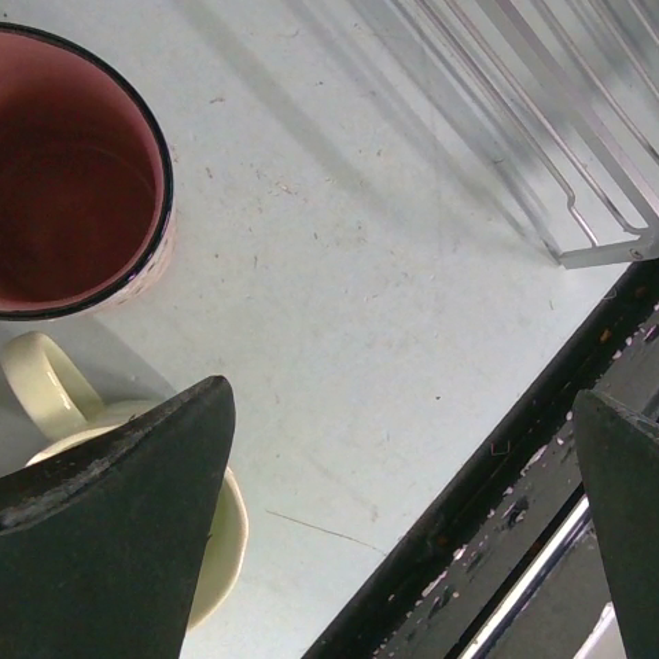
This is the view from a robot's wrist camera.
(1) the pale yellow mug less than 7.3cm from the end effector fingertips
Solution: No.
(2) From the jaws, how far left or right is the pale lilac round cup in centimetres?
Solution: Left by 17.8cm.
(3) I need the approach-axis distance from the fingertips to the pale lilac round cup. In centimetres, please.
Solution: ~14.0cm.
